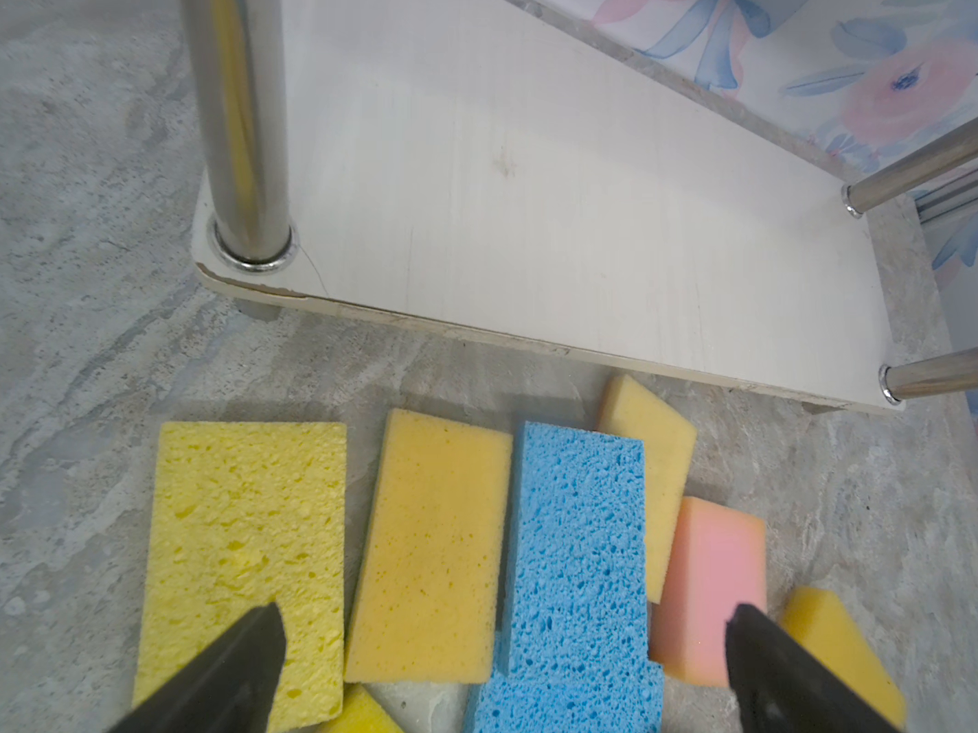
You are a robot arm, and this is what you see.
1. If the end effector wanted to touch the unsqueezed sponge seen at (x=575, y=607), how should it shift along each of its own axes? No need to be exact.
0.04m right, 0.13m down, 0.10m forward
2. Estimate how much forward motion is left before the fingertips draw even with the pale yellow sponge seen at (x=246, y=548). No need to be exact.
0.08m
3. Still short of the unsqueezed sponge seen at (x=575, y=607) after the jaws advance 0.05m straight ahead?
Yes
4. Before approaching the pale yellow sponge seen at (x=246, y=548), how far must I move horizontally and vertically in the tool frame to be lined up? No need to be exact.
0.11m left, 0.07m down
